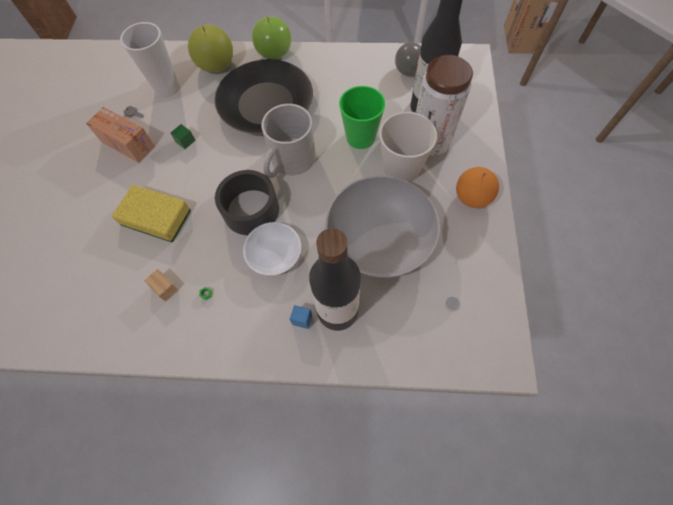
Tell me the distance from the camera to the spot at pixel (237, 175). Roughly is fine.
roughly 26 inches
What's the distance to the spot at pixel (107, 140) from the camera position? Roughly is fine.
roughly 28 inches
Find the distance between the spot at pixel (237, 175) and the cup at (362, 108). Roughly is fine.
roughly 9 inches
